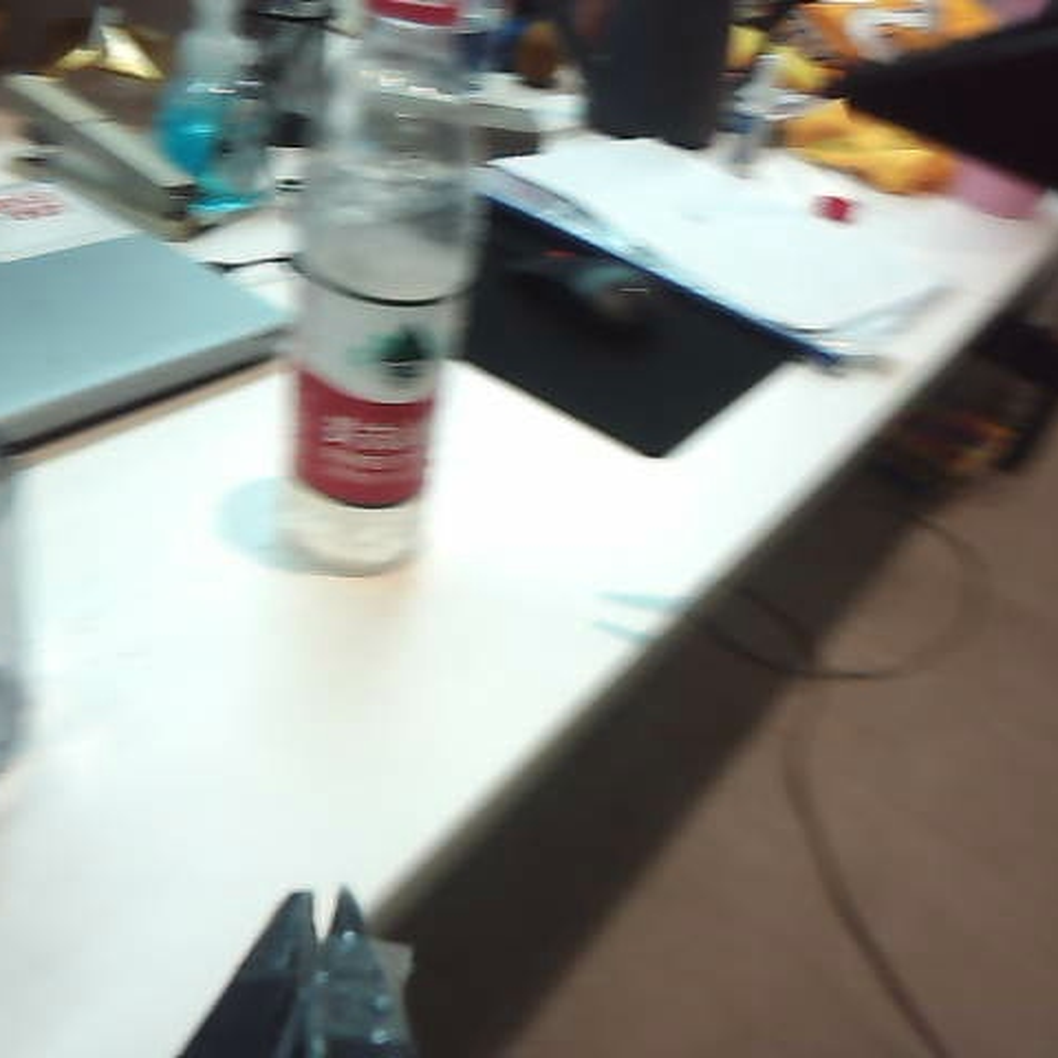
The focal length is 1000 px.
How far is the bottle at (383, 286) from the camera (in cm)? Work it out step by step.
True size ≈ 6.1 cm
Edges: (298, 280), (467, 292)
Size in the image = √((467 - 298)² + (292 - 280)²) = 169 px
Distance = focal length × true size / size in the image = 1000 × 6.1 / 169 = 36.1 cm
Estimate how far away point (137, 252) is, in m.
0.578
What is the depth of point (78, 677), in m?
0.354
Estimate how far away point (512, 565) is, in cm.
43.9
